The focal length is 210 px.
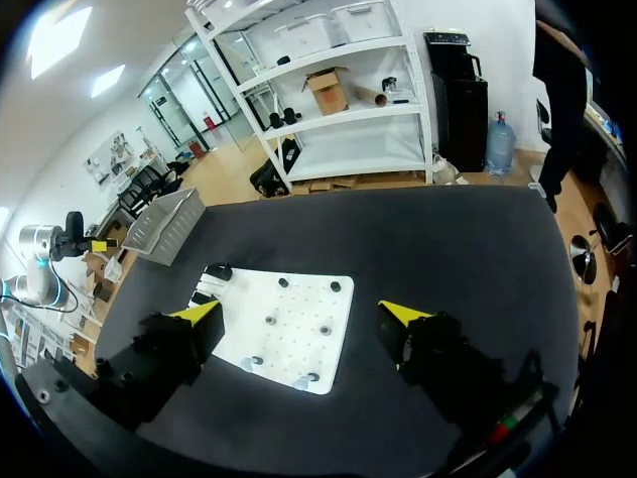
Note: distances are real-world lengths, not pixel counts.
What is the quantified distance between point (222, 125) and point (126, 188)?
2.278 m

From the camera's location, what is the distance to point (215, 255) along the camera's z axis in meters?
0.419

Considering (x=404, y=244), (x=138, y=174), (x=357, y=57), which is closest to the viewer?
(x=404, y=244)

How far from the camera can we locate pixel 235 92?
111.7cm

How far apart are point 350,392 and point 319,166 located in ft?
5.324

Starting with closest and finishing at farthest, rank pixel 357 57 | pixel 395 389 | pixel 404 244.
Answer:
pixel 395 389 < pixel 404 244 < pixel 357 57

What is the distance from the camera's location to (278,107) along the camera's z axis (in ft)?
5.082

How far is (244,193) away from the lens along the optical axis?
208.0cm

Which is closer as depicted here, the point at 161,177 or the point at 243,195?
the point at 243,195

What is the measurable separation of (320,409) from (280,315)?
0.143m

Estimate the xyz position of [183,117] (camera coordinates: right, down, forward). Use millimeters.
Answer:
(-2811, -2561, 3293)

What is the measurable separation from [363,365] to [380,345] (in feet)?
0.101

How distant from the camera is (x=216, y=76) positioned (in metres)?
2.167

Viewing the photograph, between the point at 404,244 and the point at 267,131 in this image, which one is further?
the point at 267,131

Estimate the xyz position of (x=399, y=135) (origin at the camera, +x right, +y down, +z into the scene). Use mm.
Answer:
(684, -846, 1529)

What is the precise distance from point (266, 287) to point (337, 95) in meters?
1.209

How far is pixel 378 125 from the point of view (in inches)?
61.56

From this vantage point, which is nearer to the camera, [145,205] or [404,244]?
[404,244]

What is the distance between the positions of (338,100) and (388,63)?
1.932ft

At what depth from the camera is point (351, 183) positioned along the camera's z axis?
1.548m

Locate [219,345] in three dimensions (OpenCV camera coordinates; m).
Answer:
(-0.148, 0.165, 0.271)

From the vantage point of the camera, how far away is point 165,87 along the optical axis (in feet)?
8.736

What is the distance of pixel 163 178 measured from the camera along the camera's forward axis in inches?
99.69
